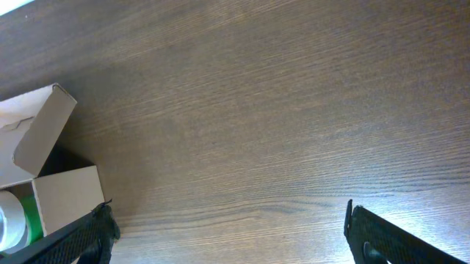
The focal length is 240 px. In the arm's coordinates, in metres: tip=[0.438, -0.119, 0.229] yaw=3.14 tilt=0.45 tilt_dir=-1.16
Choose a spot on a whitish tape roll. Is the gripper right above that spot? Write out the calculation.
Whitish tape roll: at (13, 232)
Going straight down, the gripper lands at: (266, 153)
Gap right in the image ≈ -0.359 m
Gap up in the image ≈ -0.118 m
Image right, in the arm's axes = (cos(yaw), sin(yaw)) = (cos(3.14), sin(3.14)) = (-1.000, 0.002)
Image up, in the arm's axes = (-sin(yaw), cos(yaw)) = (-0.002, -1.000)
Move = gap right * image right + gap up * image up = -0.359 * (-1.000, 0.002) + (-0.118) * (-0.002, -1.000) = (0.359, 0.117) m
Target = tip + move = (0.438, -0.119) + (0.359, 0.117) = (0.797, -0.002) m
Distance to move = sqrt(0.359^2 + 0.117^2) = 0.378 m
Lined up (within 0.02 m)? 0.378 >= 0.02, so no
